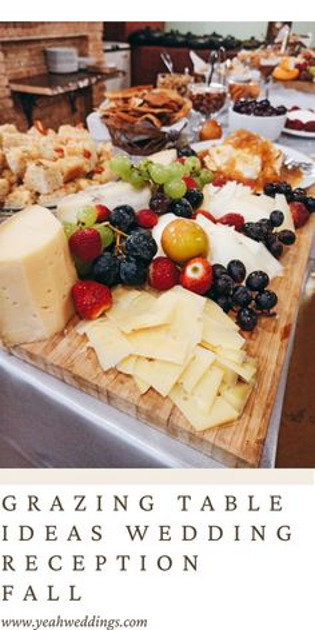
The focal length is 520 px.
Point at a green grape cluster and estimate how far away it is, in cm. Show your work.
Location: (162, 174)
Opposite edges: (111, 168), (211, 179)
Apparent span = √((211 - 111)² + (179 - 168)²) = 101 px
Physical span ≈ 11.7 cm
Distance = focal length × physical span / apparent span = 520 × 11.7 / 101 = 60.2 cm
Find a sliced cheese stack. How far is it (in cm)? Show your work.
Location: (176, 351)
Opposite edges: (108, 311), (248, 394)
Apparent span = √((248 - 108)² + (394 - 311)²) = 163 px
Physical span ≈ 14.1 cm
Distance = focal length × physical span / apparent span = 520 × 14.1 / 163 = 45.0 cm
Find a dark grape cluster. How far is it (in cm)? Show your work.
Location: (242, 292)
Opposite edges: (212, 266), (268, 315)
Apparent span = √((268 - 212)² + (315 - 266)²) = 74 px
Physical span ≈ 7.4 cm
Distance = focal length × physical span / apparent span = 520 × 7.4 / 74 = 52.0 cm
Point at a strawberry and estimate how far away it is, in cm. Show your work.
Location: (91, 298)
Opposite edges: (72, 287), (107, 308)
Apparent span = √((107 - 72)² + (308 - 287)²) = 41 px
Physical span ≈ 3.8 cm
Distance = focal length × physical span / apparent span = 520 × 3.8 / 41 = 48.2 cm
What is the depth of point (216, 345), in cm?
45.3
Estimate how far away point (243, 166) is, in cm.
76.7
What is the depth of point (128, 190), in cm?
59.7
